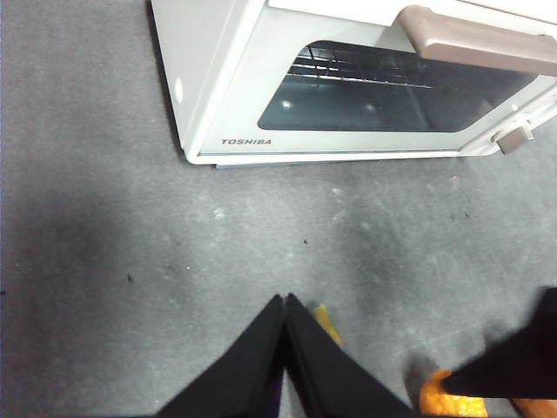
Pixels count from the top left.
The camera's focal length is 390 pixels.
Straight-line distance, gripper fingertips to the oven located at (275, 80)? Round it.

Around 6 inches.

